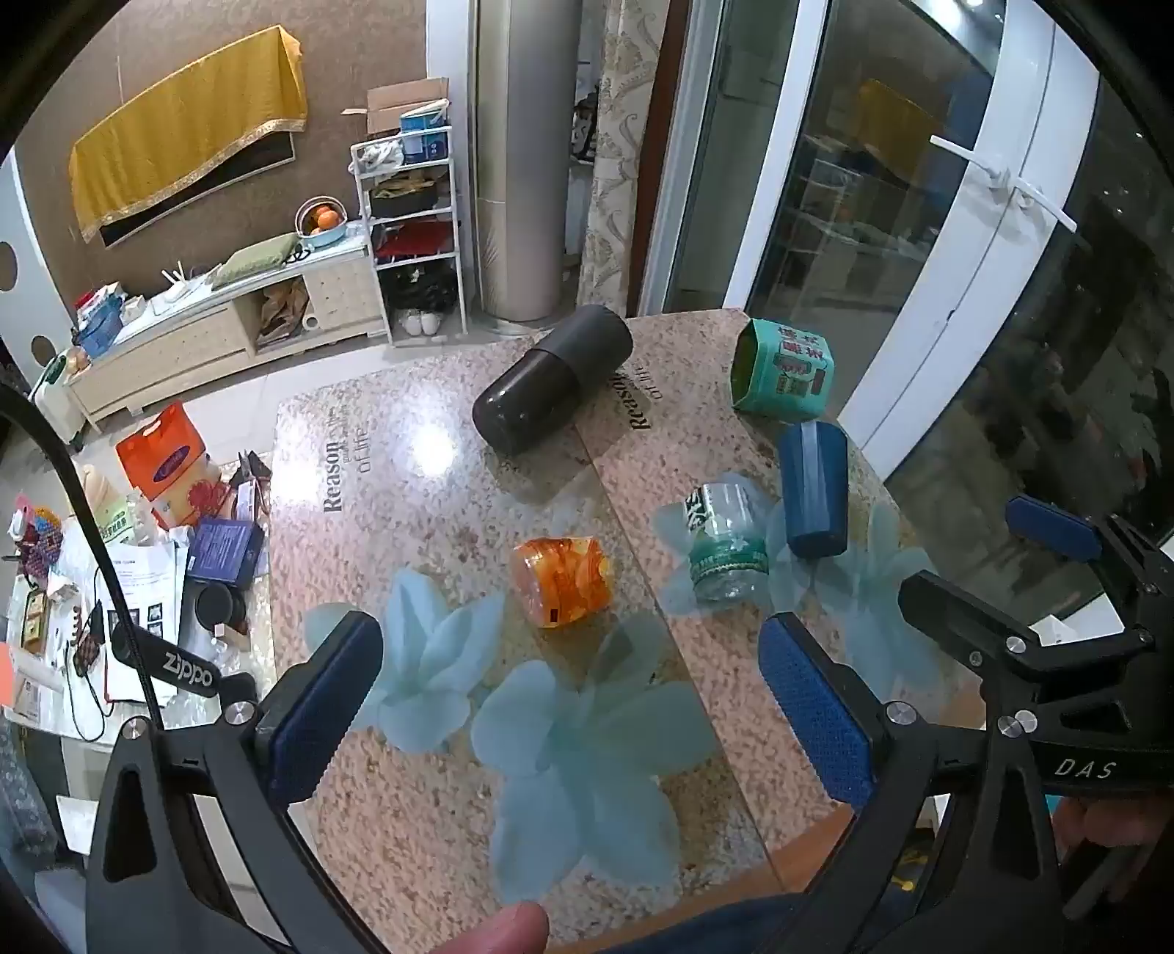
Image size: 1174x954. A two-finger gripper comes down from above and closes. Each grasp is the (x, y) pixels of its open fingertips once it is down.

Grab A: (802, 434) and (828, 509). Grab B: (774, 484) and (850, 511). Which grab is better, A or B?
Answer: B

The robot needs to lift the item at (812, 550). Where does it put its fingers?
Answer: [[774, 480], [850, 500]]

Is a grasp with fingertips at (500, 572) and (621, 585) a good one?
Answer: Yes

